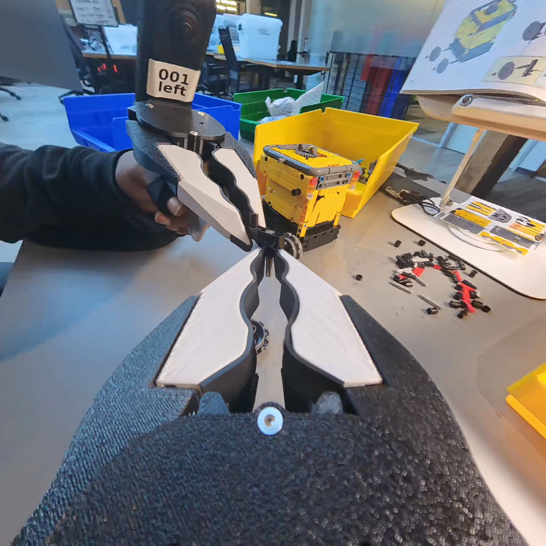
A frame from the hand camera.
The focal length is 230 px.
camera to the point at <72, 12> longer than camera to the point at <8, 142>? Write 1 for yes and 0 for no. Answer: 0
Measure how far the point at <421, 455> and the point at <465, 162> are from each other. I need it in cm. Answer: About 43.8 cm.
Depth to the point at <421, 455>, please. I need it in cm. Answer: About 4.7 cm.
